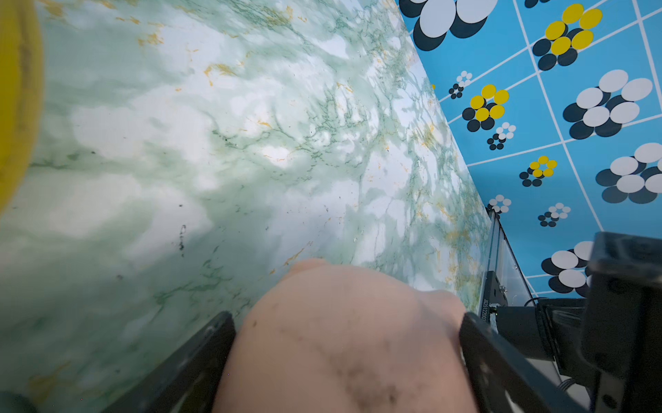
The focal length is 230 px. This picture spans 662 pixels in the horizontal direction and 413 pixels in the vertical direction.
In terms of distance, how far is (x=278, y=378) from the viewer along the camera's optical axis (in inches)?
2.61

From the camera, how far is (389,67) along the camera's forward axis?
0.359m

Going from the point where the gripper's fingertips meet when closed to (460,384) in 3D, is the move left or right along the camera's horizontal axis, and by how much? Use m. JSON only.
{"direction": "right", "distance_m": 0.037}

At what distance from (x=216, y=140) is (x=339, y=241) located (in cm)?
11.0

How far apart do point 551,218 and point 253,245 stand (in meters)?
0.688

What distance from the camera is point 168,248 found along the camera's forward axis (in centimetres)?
10.9

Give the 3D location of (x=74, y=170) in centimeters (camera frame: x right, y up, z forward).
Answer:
(-10.9, 0.9, 9.4)

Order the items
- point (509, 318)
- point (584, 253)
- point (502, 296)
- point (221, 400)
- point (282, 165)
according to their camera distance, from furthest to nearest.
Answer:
point (584, 253) > point (502, 296) > point (509, 318) > point (282, 165) > point (221, 400)

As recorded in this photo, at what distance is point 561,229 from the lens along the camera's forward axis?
1.802ft

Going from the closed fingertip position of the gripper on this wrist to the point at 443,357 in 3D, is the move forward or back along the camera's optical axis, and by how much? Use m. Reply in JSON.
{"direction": "back", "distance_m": 0.019}

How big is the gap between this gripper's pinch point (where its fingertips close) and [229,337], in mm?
47

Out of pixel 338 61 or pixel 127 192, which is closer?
pixel 127 192

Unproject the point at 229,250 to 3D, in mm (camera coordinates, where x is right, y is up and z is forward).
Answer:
(-62, -29, 127)

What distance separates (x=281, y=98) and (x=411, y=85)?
0.301 metres

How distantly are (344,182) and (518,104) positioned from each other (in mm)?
508

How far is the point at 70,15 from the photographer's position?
106mm

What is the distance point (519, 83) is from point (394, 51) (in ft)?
0.982

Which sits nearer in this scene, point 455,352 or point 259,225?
point 455,352

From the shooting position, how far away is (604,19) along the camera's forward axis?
15.55 inches

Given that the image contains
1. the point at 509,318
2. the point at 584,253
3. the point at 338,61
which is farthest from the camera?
the point at 584,253

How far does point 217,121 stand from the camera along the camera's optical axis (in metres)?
0.142

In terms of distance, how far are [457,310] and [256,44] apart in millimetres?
211

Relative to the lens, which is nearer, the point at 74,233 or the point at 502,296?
the point at 74,233

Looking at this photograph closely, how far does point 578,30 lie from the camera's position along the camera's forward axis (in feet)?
1.365

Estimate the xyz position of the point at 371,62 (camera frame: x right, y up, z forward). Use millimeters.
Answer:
(41, 171, 319)

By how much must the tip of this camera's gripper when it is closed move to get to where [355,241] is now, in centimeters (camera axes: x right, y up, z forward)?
(1.2, 1.3, 10.5)

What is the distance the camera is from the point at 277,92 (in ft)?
0.599
